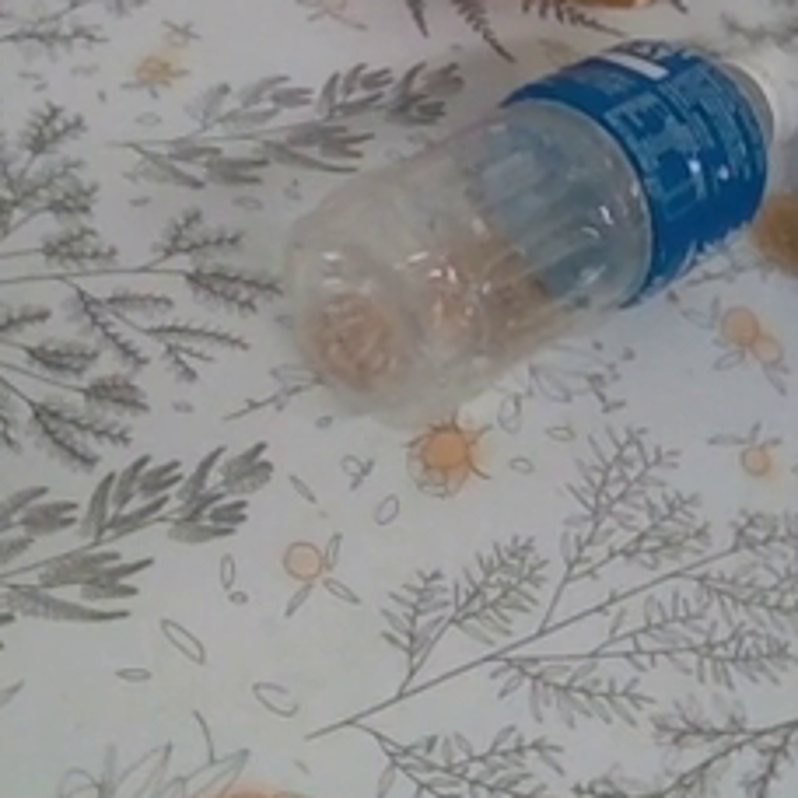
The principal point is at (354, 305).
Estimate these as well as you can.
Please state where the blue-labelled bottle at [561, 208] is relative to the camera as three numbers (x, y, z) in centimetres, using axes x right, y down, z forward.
(4.9, -2.3, 32.7)

